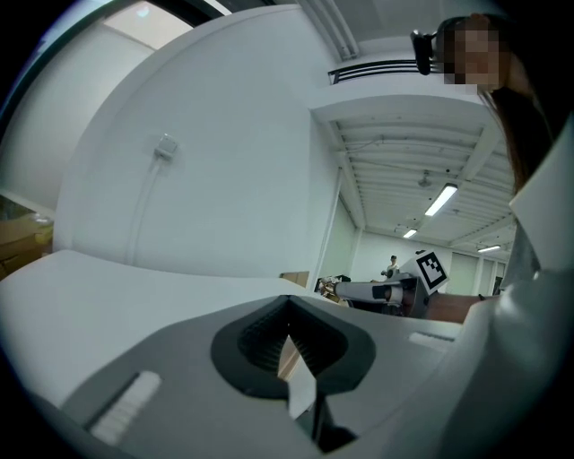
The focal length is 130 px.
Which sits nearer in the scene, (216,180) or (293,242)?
(216,180)

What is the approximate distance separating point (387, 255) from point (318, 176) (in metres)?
4.387

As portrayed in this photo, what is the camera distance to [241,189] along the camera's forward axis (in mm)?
762

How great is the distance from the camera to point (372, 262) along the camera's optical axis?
13.990 ft

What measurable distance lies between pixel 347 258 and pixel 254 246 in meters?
4.413

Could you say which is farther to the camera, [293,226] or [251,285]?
[293,226]

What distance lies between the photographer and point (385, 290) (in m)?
0.169

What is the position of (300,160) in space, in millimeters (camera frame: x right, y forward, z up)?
(120, 1175, 628)

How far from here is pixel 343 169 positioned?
209.2cm

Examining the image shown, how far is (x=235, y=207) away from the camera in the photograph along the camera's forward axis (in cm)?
75.0

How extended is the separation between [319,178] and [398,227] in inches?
160.14

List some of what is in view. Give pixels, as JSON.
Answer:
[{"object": "tan tray", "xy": [289, 359]}]

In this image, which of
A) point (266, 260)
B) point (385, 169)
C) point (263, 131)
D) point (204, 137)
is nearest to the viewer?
point (204, 137)

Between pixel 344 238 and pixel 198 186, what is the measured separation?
12.722ft

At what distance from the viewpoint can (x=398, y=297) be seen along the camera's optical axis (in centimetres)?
16.0

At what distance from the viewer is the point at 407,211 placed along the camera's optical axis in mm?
2859

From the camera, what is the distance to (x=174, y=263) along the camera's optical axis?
20.35 inches

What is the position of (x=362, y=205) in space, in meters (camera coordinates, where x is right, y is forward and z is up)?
(2.193, 3.596, 0.659)
